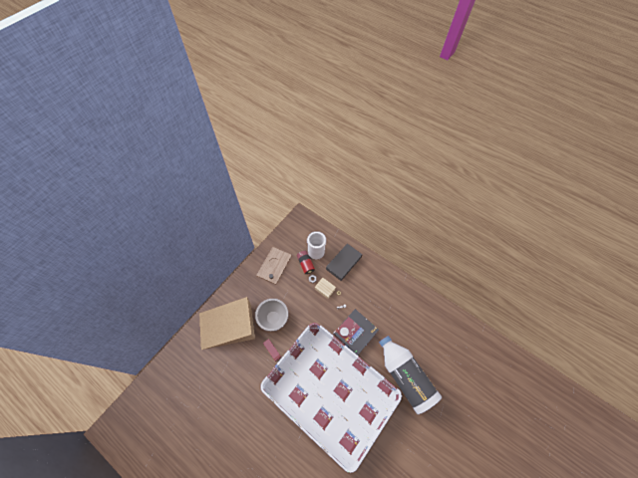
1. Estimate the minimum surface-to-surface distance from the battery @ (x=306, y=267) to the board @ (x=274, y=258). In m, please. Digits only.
0.017
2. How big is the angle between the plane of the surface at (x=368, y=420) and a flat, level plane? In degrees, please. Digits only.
0
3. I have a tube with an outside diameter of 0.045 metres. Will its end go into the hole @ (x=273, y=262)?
nope
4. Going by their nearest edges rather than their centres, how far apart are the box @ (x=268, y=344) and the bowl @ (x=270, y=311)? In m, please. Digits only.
0.022
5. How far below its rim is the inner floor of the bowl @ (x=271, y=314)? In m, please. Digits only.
0.034
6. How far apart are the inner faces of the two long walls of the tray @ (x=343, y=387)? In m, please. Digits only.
0.198
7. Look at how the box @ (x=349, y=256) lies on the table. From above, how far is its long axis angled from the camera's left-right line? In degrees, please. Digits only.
50
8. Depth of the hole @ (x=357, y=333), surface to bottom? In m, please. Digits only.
0.004
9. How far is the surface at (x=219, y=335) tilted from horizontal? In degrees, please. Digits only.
23
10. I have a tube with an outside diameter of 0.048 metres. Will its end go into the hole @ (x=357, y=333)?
nope
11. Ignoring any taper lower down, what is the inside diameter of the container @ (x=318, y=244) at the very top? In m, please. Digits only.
0.042
